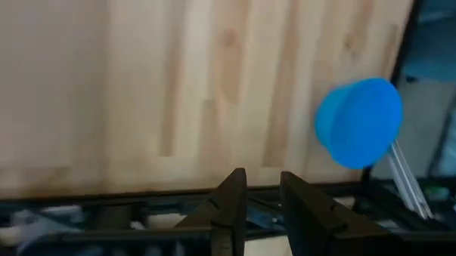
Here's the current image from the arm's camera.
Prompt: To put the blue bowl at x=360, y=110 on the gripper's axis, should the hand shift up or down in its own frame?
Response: Move down.

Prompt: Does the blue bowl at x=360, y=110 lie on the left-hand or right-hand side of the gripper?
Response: The blue bowl at x=360, y=110? right.

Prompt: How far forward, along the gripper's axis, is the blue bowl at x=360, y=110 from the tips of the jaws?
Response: About 23.9 centimeters.

